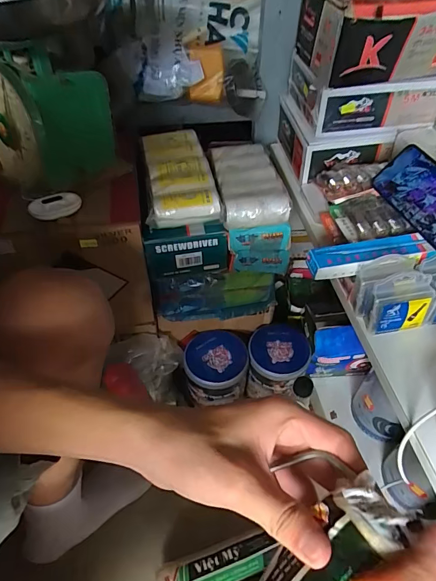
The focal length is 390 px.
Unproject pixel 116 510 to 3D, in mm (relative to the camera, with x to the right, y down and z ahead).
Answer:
(-169, 369, 642)

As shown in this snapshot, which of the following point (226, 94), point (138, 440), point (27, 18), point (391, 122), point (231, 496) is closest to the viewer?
point (231, 496)

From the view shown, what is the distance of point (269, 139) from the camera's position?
2.590ft

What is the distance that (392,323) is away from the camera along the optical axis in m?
0.46

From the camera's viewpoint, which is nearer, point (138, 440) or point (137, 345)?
point (138, 440)

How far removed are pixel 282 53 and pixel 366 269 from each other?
0.45 m

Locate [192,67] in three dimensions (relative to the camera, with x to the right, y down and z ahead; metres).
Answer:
(-0.043, -0.378, 0.676)

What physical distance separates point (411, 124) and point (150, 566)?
827 mm

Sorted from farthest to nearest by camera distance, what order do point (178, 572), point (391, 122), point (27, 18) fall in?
point (391, 122)
point (178, 572)
point (27, 18)

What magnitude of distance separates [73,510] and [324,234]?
60.6 cm

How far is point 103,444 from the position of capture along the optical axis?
0.24 metres

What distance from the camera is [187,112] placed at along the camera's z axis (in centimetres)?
74.3

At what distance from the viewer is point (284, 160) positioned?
2.501 feet

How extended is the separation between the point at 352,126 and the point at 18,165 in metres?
0.50

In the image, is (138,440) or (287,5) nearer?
(138,440)

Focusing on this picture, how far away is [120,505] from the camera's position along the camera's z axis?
0.64m

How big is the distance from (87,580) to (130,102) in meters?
0.80

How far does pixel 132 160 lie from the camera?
2.030 ft

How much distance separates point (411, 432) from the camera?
391 mm

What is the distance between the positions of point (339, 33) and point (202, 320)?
1.568ft

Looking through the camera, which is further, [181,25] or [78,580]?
[181,25]

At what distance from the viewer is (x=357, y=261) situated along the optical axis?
48.4cm

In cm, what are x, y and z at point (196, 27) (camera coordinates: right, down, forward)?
(-3.5, -43.6, 66.4)
